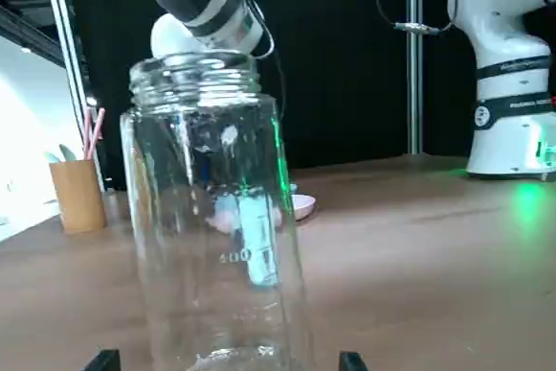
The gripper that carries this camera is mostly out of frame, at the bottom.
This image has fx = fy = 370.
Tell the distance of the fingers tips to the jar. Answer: about 1.8 inches
